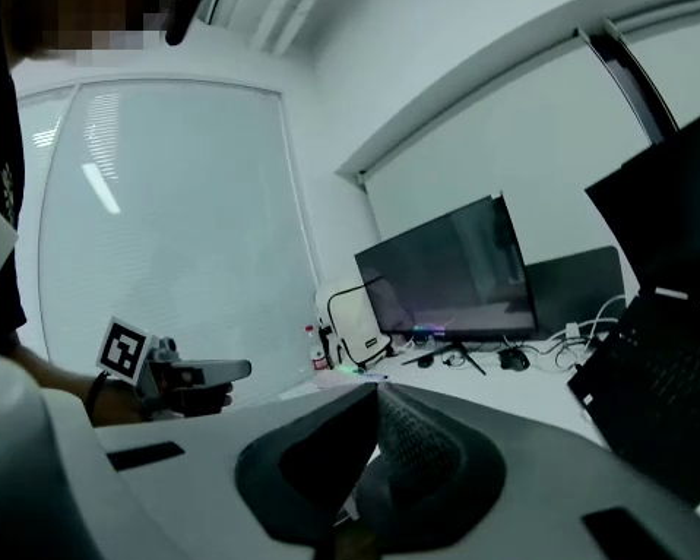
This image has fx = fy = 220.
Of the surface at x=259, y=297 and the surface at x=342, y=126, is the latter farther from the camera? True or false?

True.

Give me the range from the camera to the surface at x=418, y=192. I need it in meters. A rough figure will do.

Maybe 0.99 m.

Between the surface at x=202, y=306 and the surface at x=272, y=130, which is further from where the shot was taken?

That's the surface at x=272, y=130.

